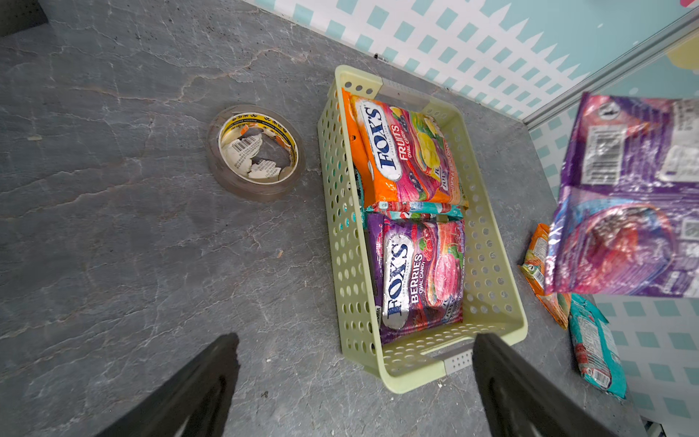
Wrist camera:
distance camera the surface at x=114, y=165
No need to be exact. approximately 21 centimetres
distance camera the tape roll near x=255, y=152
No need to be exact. approximately 26 centimetres
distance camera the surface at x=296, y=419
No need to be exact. approximately 21 centimetres
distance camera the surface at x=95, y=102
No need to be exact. approximately 22 centimetres
